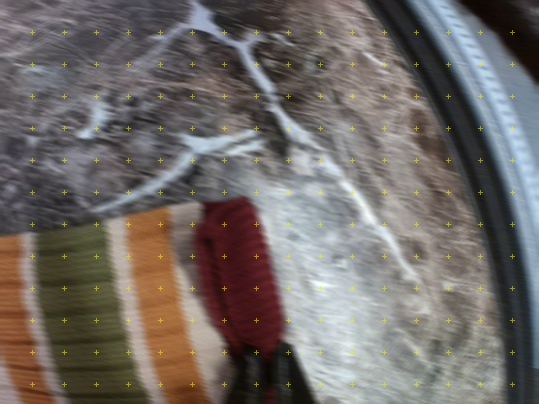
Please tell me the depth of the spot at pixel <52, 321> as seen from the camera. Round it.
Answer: 8 centimeters.
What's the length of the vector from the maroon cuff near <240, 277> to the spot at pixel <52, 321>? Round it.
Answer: The distance is about 7 centimeters.
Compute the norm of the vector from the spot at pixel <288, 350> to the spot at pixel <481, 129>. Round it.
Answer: About 19 centimeters.
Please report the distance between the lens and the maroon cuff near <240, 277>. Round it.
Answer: Depth: 9 centimeters.
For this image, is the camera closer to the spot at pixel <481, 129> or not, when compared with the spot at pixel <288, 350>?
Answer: No.
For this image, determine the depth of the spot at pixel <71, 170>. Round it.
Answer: Depth: 9 centimeters.
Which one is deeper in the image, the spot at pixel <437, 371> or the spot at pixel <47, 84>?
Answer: I think the spot at pixel <437, 371>.
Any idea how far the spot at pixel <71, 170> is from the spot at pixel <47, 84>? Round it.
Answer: approx 4 centimeters
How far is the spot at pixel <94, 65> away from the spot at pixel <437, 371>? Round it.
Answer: Roughly 23 centimeters.
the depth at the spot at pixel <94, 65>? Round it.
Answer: The camera is 10 centimeters from the spot at pixel <94, 65>.
